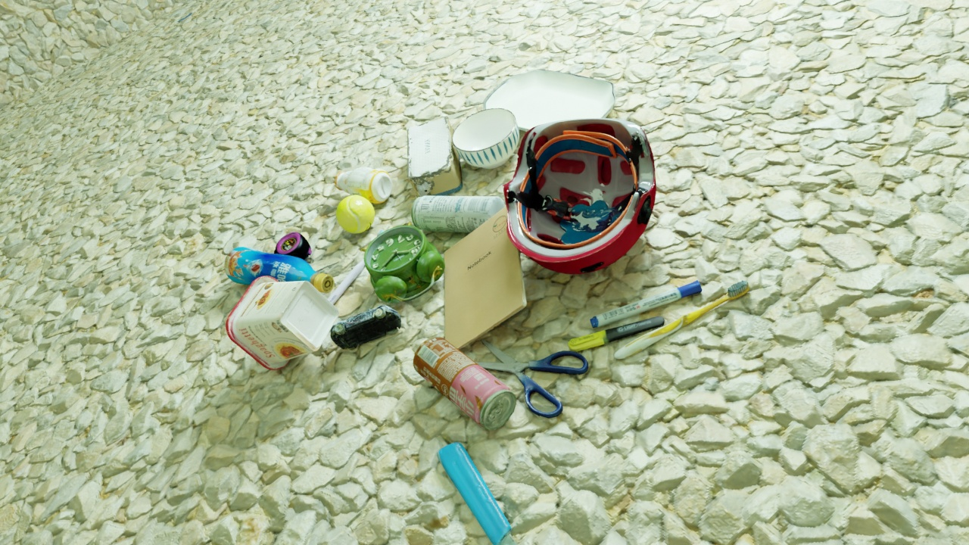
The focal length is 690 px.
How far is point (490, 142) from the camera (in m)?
1.173
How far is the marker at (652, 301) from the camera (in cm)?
89.1
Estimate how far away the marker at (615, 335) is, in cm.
87.7
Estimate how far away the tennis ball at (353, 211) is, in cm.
119.0
